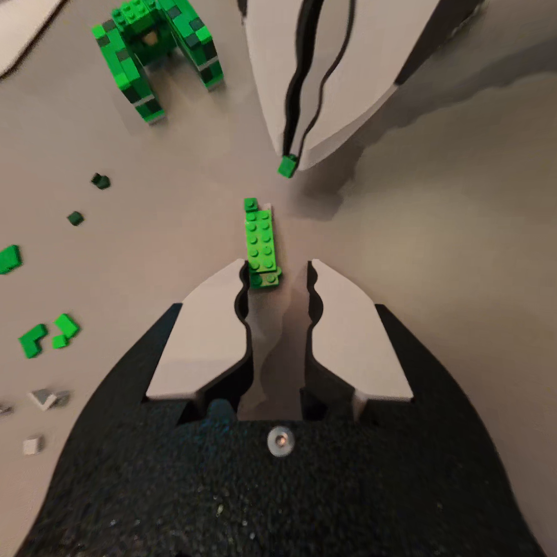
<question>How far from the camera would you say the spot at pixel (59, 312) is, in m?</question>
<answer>Roughly 0.158 m from the viewpoint.</answer>
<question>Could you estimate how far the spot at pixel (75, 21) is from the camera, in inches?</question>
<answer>Its depth is about 8.4 in.</answer>
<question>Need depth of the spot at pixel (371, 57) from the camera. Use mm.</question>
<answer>83 mm from the camera.</answer>
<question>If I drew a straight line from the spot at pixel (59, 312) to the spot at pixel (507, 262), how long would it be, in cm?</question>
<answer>About 28.5 cm apart.</answer>
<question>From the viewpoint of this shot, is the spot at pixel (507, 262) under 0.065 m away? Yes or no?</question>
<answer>No.</answer>
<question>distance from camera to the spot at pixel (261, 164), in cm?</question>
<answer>Its depth is about 16.5 cm.</answer>
